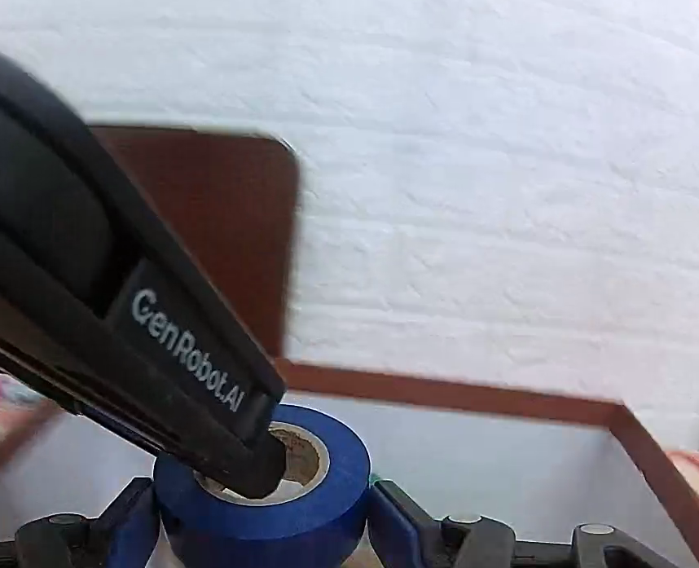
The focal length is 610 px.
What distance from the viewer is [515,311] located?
1.728ft

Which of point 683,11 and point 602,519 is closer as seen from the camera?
point 602,519

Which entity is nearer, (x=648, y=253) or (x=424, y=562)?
(x=424, y=562)

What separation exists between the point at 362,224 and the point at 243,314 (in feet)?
0.402

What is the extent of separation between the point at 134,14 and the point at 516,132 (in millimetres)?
334

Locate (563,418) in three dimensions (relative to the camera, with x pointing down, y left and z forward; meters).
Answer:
(0.069, -0.116, 0.306)

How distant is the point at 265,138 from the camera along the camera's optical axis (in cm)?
45.9

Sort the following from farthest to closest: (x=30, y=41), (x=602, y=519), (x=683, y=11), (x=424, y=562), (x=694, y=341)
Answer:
(x=694, y=341) > (x=683, y=11) > (x=30, y=41) > (x=602, y=519) > (x=424, y=562)

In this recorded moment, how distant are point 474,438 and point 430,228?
23.3cm

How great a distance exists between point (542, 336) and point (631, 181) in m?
0.170

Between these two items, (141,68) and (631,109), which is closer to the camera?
(141,68)

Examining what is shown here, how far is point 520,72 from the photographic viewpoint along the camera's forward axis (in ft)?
1.611

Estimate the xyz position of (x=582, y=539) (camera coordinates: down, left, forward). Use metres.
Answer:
(0.039, -0.039, 0.086)

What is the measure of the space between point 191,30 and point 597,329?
444 millimetres

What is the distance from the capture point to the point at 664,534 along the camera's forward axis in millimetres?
218

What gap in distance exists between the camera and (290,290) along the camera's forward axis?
495mm

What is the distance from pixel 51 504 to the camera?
0.759ft

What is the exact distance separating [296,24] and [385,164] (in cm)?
13.7

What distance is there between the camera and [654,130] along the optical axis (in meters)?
0.514

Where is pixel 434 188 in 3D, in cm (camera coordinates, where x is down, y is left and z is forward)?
(-8.0, -7.2, 50.0)

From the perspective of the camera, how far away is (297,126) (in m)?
0.478

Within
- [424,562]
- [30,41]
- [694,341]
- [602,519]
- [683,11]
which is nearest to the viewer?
[424,562]

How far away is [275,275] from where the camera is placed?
473 mm
